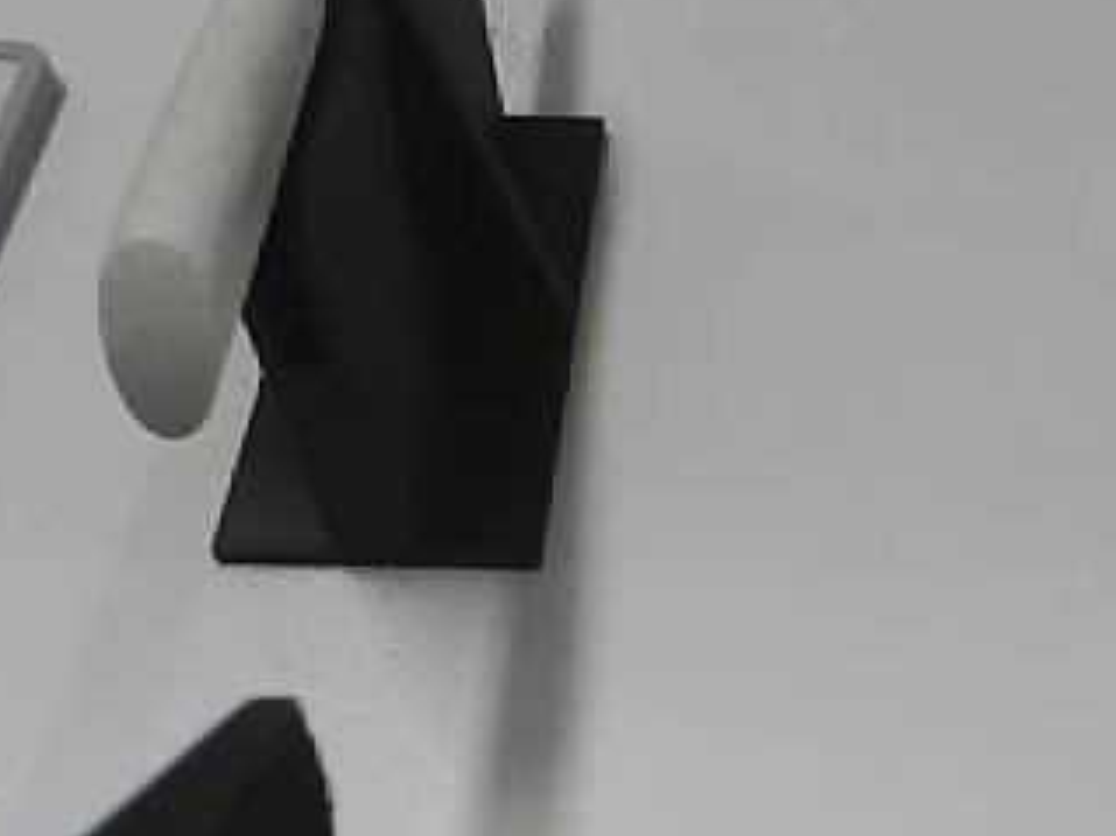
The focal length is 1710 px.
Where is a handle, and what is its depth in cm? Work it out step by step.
Location: (215, 152)
Endpoints: (151, 133), (282, 172)
Size in the image = sqrt((282 - 151)^2 + (172 - 133)^2) = 137 px
True size: about 2.3 cm
Depth = focal length * true size / size in the image = 1710 * 2.3 / 137 = 28.7 cm
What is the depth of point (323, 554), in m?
0.409
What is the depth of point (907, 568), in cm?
40.9
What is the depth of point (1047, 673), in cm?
39.2
